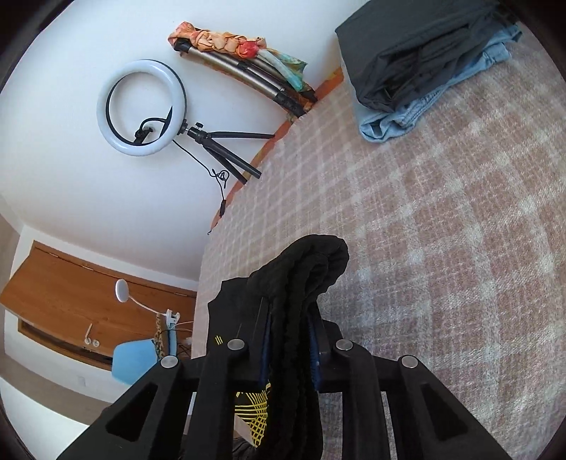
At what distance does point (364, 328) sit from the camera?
0.158 metres

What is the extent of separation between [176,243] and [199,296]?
1.914 feet

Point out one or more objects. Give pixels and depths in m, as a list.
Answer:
- tripod (142, 106): 0.379 m
- folded stand (248, 67): 0.286 m
- pants (301, 276): 0.102 m

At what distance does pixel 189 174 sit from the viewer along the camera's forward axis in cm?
64.3

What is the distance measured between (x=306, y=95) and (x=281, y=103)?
5.6 centimetres

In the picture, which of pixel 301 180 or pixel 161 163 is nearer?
pixel 301 180

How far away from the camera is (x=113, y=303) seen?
124.0 centimetres

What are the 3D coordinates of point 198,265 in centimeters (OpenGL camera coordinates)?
(-61.9, -14.3, -146.4)

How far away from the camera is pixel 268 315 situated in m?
0.097

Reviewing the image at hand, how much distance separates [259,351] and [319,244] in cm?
6.0

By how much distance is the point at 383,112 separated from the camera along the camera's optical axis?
163mm

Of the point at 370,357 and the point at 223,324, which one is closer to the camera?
the point at 370,357

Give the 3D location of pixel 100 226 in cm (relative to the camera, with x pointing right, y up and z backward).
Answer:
(-112.3, 11.1, -97.0)

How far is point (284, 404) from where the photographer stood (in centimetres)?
7.4

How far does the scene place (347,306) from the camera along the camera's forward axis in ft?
0.590

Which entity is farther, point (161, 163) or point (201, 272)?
point (201, 272)

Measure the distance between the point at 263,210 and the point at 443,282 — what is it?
1.068 feet

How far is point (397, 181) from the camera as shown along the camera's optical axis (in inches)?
6.57
